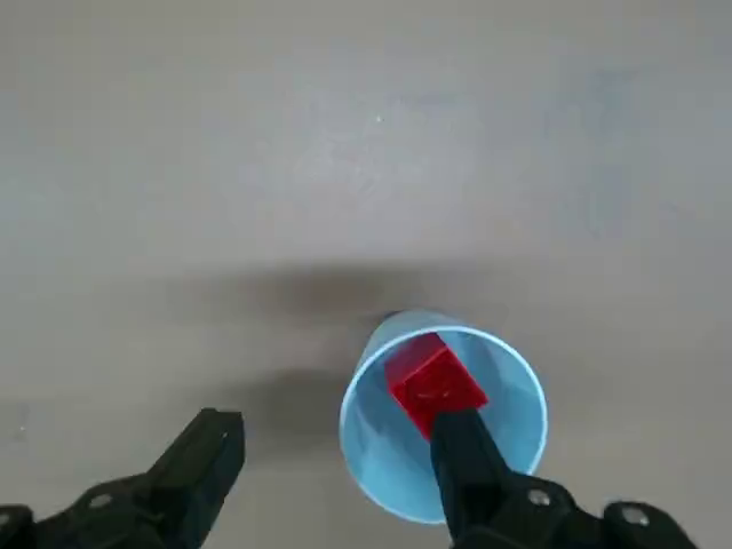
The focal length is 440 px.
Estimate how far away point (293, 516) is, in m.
0.25
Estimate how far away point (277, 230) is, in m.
0.23
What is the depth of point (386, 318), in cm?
23.7
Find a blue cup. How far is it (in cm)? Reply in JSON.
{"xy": [384, 451], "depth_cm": 19.2}
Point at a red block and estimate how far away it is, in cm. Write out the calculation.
Position in the image: (428, 380)
Opposite edges: (402, 406), (460, 361)
Apparent size = √((460 − 402)² + (406 − 361)²) = 73 px
Actual size ≈ 3.0 cm
Distance from the camera = focal length × actual size ÷ apparent size = 440 × 3.0 ÷ 73 = 18.1 cm
